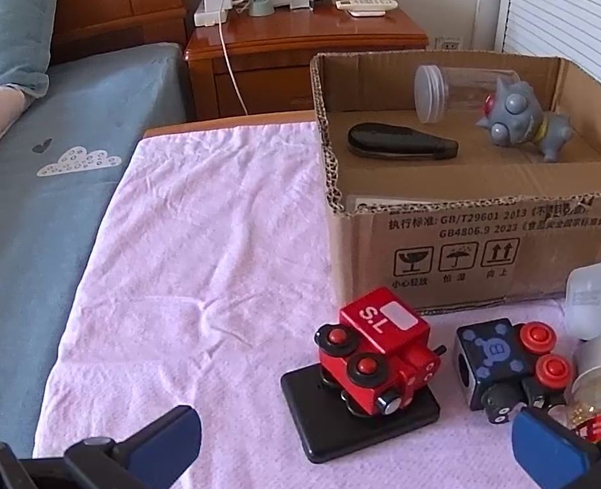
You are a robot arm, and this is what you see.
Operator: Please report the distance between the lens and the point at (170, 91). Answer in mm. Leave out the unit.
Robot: 845
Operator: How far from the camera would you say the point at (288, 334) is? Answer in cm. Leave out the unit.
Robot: 26.9
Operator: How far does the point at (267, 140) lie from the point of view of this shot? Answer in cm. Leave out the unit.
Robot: 43.7
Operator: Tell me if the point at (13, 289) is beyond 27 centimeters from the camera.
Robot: Yes
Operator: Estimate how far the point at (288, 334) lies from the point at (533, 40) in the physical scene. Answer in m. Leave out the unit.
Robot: 1.138
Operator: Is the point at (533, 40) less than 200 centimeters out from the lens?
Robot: Yes
